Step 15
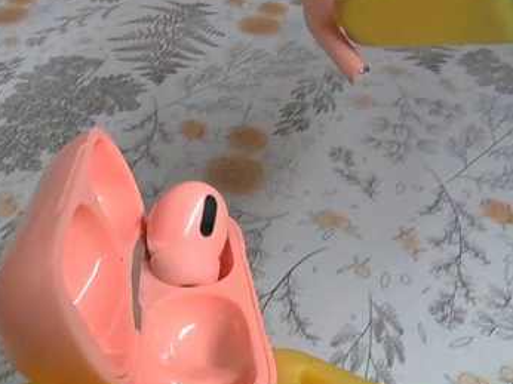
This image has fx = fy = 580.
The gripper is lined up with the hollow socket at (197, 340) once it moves 0.0 cm left and 1.0 cm up.
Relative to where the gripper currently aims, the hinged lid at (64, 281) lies 1.6 cm left and 3.1 cm up.
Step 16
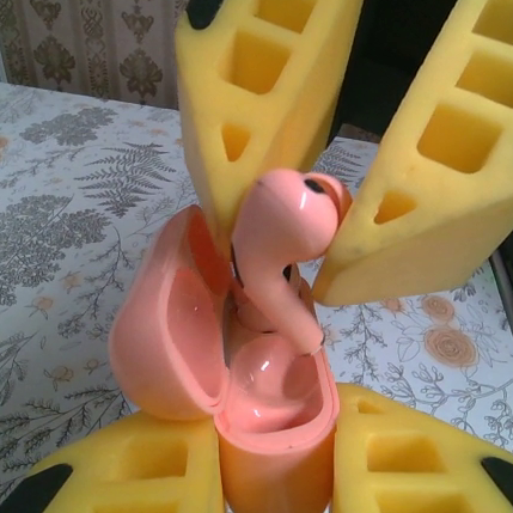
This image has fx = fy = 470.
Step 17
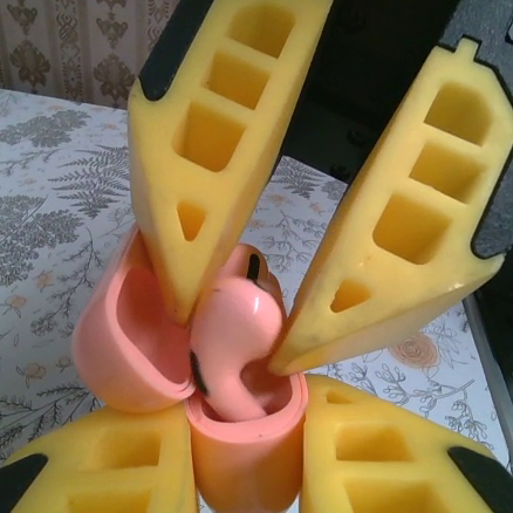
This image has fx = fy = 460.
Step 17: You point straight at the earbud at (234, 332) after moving 0.2 cm left and 2.5 cm up.
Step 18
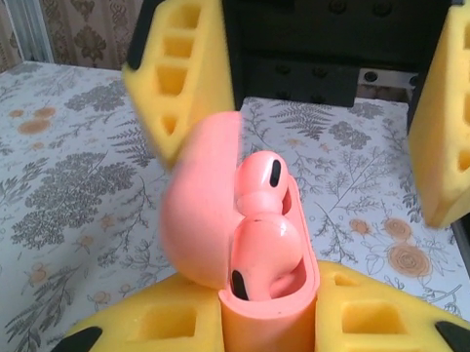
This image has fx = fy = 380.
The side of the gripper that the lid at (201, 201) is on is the left.
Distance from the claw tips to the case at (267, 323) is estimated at 2.5 cm.
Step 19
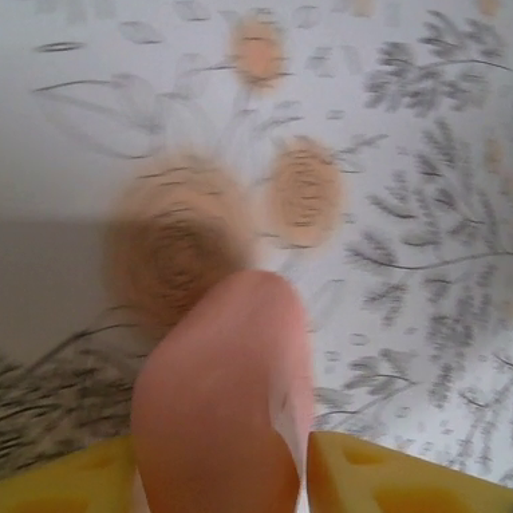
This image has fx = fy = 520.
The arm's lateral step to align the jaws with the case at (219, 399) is 0.2 cm left.
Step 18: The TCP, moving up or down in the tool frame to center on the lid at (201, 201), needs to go 3.3 cm up.
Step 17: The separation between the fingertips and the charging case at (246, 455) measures 2.1 cm.
